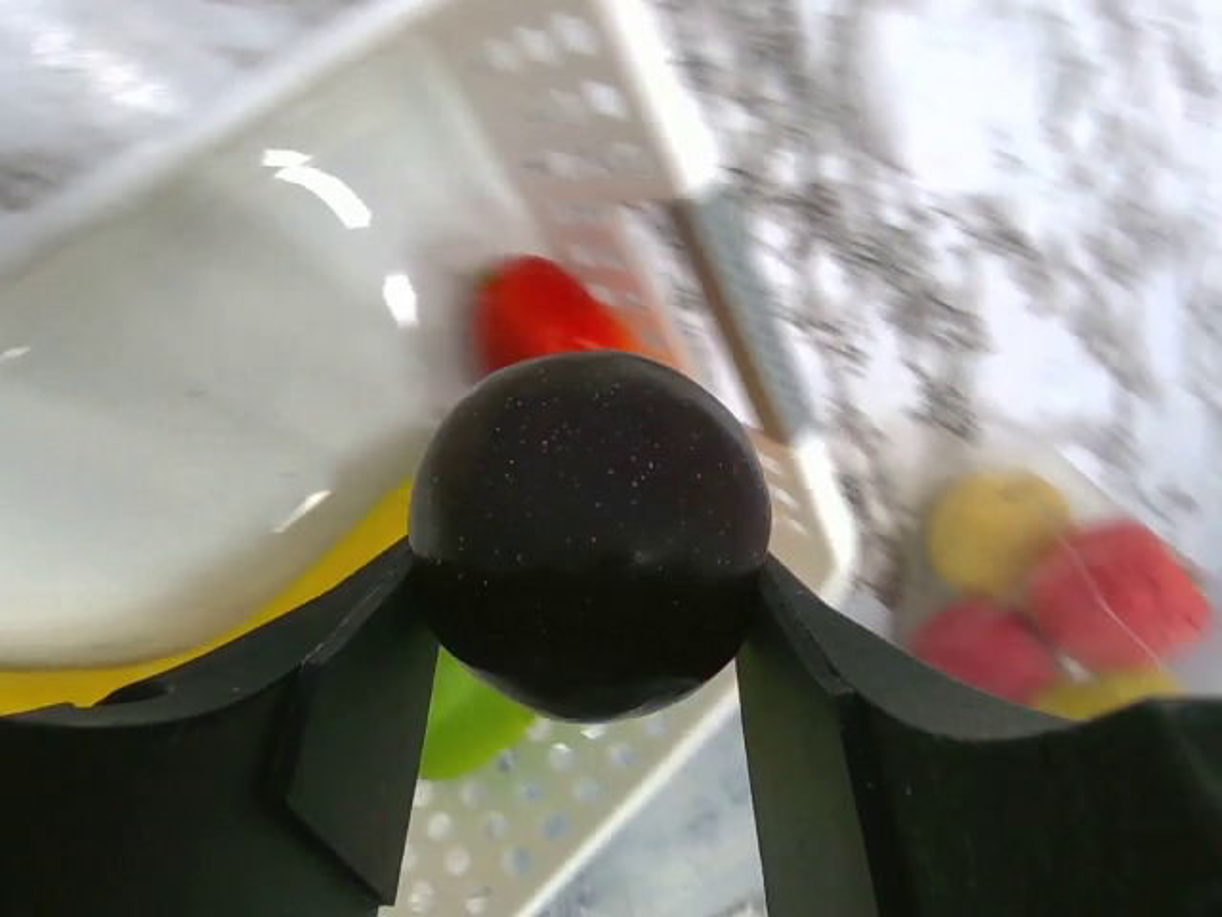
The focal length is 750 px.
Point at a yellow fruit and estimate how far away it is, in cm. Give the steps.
Pixel: (995, 520)
Opposite edges: (948, 581), (1032, 474)
Size in pixels = sqrt((1032 - 948)^2 + (581 - 474)^2) = 136 px
Real size: about 6.9 cm
Depth = focal length * real size / size in pixels = 750 * 6.9 / 136 = 38.1 cm
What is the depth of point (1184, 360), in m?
0.550
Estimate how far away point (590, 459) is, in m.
0.106
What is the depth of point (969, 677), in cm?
36.4
